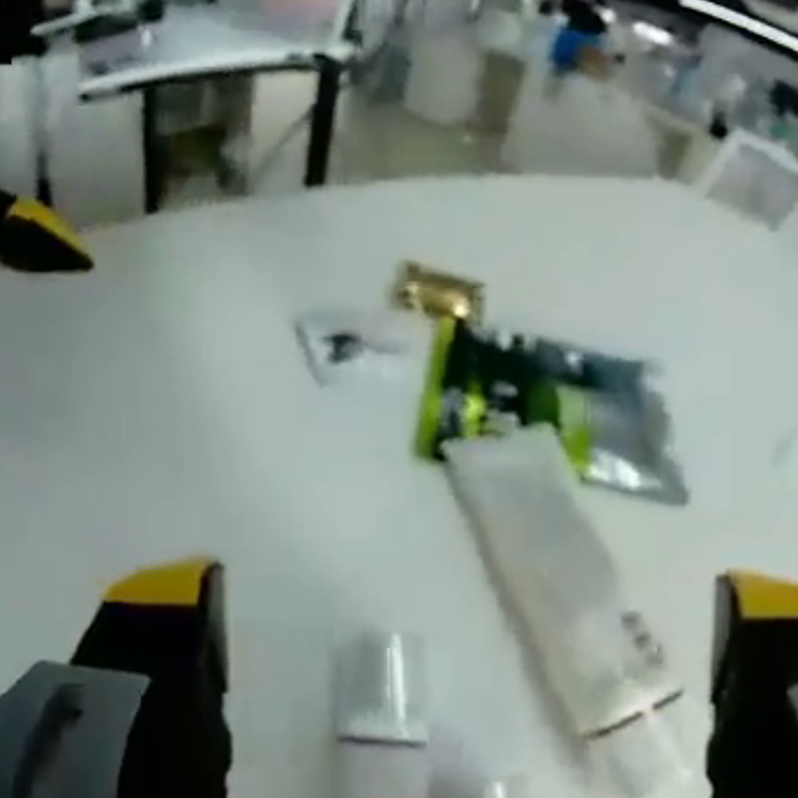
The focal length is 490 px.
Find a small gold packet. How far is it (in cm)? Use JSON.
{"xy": [432, 291], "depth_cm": 34.8}
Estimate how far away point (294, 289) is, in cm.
31.4
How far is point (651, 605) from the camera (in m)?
0.197
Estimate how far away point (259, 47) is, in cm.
36.0
